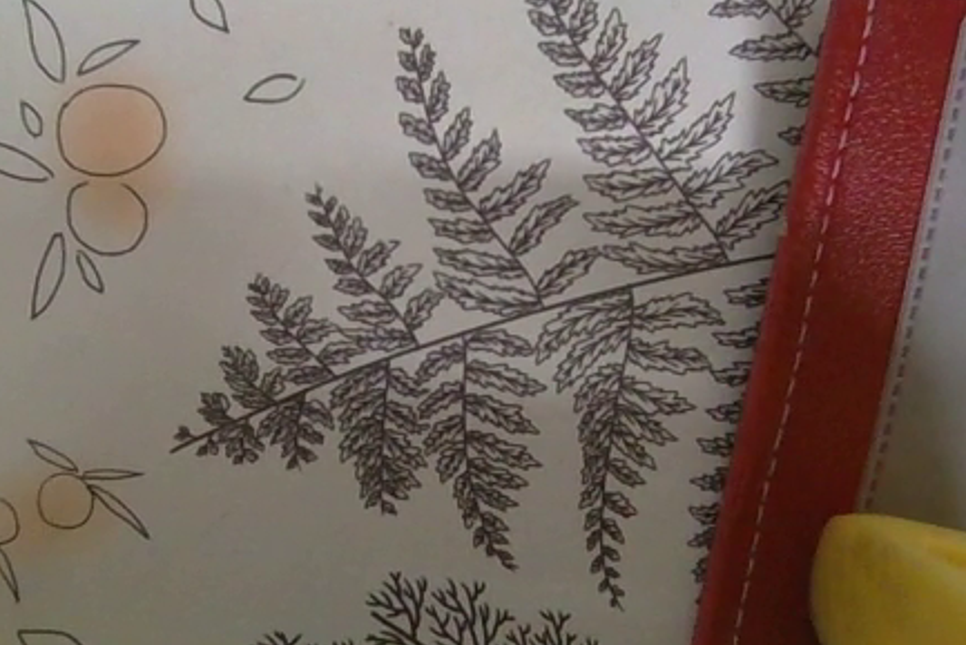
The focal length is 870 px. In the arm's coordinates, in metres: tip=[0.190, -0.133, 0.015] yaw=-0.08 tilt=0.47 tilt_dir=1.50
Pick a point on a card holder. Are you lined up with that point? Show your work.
Card holder: pixel (781, 376)
Going straight down, the gripper lands at: (392, 544)
Offset right in the picture ≈ 0.043 m
Offset up in the picture ≈ 0.018 m
Picture right, in the arm's axes = (cos(yaw), sin(yaw)) = (cos(-0.08), sin(-0.08)) = (0.997, -0.080)
Picture up, in the arm's axes = (-sin(yaw), cos(yaw)) = (0.080, 0.997)
Move = offset right × picture right + offset up × picture up = 0.043 × (0.997, -0.080) + 0.018 × (0.080, 0.997) = (0.044, 0.015) m
Target = tip + move = (0.190, -0.133) + (0.044, 0.015) = (0.234, -0.118) m
Distance to move = √(0.044² + 0.015²) = 0.046 m
Lined up (within 0.02 m)? 0.046 ≥ 0.02, so no
